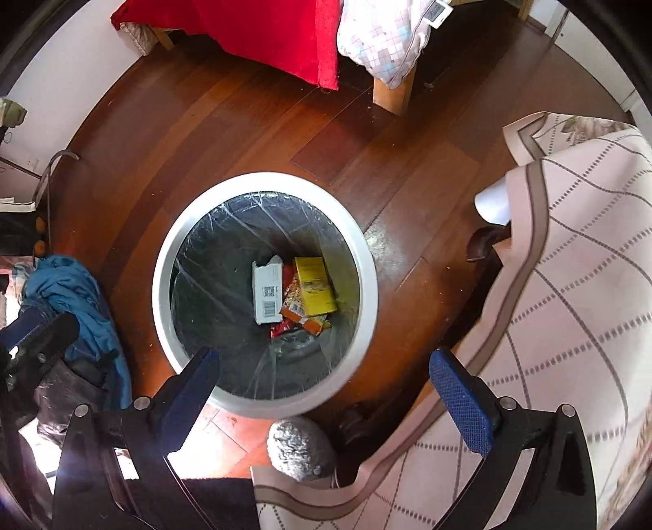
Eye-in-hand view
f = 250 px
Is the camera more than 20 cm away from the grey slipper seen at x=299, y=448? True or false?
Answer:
true
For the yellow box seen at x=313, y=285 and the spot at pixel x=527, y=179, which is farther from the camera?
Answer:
the yellow box seen at x=313, y=285
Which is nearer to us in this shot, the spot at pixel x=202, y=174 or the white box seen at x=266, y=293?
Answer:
the white box seen at x=266, y=293
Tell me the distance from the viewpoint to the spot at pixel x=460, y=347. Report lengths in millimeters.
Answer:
around 226 mm
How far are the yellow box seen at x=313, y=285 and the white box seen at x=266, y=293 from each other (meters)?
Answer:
around 0.078 m
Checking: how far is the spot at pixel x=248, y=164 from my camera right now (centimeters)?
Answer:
around 55.7 cm
